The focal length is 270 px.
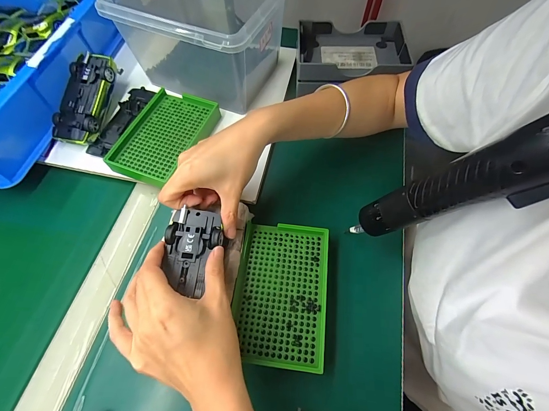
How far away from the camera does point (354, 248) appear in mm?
316

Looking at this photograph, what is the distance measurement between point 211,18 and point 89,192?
1.124 feet

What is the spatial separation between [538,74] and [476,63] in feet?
0.15

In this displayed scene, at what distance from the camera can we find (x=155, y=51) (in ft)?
1.41

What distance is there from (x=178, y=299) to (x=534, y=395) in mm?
240

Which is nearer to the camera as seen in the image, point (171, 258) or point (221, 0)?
point (171, 258)

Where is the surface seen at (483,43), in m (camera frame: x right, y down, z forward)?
(0.163, -0.127, 0.213)

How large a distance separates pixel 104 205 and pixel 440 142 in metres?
0.40

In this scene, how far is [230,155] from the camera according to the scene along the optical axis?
24.7cm

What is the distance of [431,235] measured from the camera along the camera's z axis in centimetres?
25.8

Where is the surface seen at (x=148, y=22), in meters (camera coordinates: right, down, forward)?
(-0.142, -0.207, 0.309)

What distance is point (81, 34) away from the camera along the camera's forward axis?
1.317ft

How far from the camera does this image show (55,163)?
0.36 metres

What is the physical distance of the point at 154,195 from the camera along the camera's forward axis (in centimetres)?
34.9

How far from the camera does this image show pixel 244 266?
292 millimetres

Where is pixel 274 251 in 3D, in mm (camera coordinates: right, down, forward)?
(0, 50, 300)

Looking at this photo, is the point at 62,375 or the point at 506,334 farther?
the point at 62,375

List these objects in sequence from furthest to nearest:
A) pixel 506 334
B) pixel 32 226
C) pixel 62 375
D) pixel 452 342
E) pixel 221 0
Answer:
1. pixel 221 0
2. pixel 32 226
3. pixel 62 375
4. pixel 452 342
5. pixel 506 334

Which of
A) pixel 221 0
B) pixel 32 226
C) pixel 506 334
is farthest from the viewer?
pixel 221 0

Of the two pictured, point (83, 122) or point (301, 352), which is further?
point (83, 122)

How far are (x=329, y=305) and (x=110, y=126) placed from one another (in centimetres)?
37.7

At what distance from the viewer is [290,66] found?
0.45 meters

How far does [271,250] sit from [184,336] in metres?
0.13
